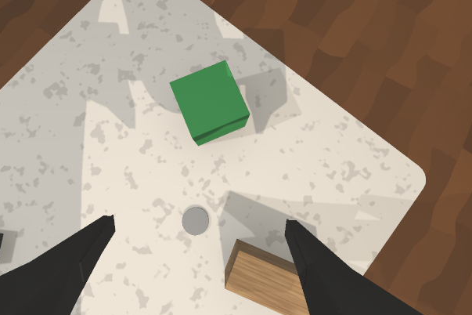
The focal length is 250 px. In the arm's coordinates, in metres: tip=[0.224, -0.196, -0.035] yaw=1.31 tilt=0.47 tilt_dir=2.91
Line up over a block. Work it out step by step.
Block: pixel (266, 281)
Spot straight below the gripper: (207, 210)
Offset right in the picture ≈ 0.042 m
Offset up in the picture ≈ -0.040 m
Picture right, in the arm's axes = (cos(yaw), sin(yaw)) = (cos(1.31), sin(1.31)) = (0.258, 0.966)
Picture up, in the arm's axes = (-sin(yaw), cos(yaw)) = (-0.966, 0.258)
Move = offset right × picture right + offset up × picture up = 0.042 × (0.258, 0.966) + (-0.040) × (-0.966, 0.258) = (0.049, 0.030) m
New position = tip + move = (0.224, -0.196) + (0.049, 0.030) = (0.273, -0.166) m
Distance to move = √(0.049² + 0.030²) = 0.057 m
Lined up before the move (within 0.02 m)? 0.057 ≥ 0.02, so no
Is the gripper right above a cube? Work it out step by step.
Cube: pixel (210, 103)
Spot straight below the gripper: (207, 210)
Offset right in the picture ≈ 0.003 m
Offset up in the picture ≈ 0.075 m
Picture right, in the arm's axes = (cos(yaw), sin(yaw)) = (cos(1.31), sin(1.31)) = (0.258, 0.966)
Picture up, in the arm's axes = (-sin(yaw), cos(yaw)) = (-0.966, 0.258)
Move = offset right × picture right + offset up × picture up = 0.003 × (0.258, 0.966) + 0.075 × (-0.966, 0.258) = (-0.072, 0.022) m
New position = tip + move = (0.224, -0.196) + (-0.072, 0.022) = (0.152, -0.174) m
Distance to move = √((-0.072)² + 0.022²) = 0.075 m
Lined up (within 0.02 m)? 0.075 ≥ 0.02, so no
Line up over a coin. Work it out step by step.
Coin: pixel (195, 221)
Spot straight below the gripper: (207, 210)
Offset right in the picture ≈ -0.009 m
Offset up in the picture ≈ -0.009 m
Picture right, in the arm's axes = (cos(yaw), sin(yaw)) = (cos(1.31), sin(1.31)) = (0.258, 0.966)
Picture up, in the arm's axes = (-sin(yaw), cos(yaw)) = (-0.966, 0.258)
Move = offset right × picture right + offset up × picture up = -0.009 × (0.258, 0.966) + (-0.009) × (-0.966, 0.258) = (0.006, -0.011) m
New position = tip + move = (0.224, -0.196) + (0.006, -0.011) = (0.230, -0.207) m
Distance to move = √(0.006² + (-0.011)²) = 0.013 m
Lined up before the move (within 0.02 m)? 0.013 < 0.02, so yes
